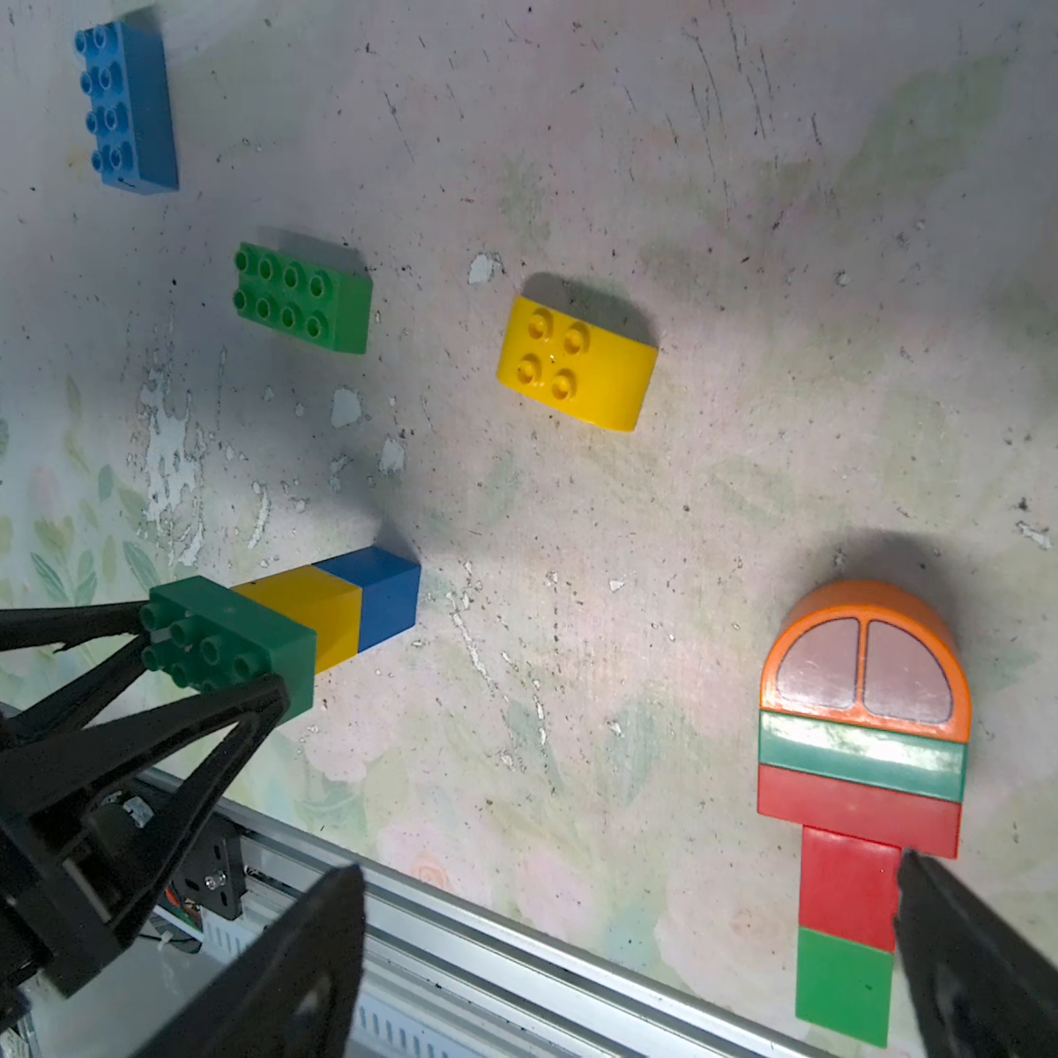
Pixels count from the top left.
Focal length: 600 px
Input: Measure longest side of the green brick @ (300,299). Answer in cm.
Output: 6.7 cm
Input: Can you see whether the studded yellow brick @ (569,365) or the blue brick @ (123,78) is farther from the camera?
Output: the blue brick
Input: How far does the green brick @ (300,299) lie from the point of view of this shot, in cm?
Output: 27.1 cm
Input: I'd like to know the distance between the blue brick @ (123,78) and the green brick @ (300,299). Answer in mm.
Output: 147 mm
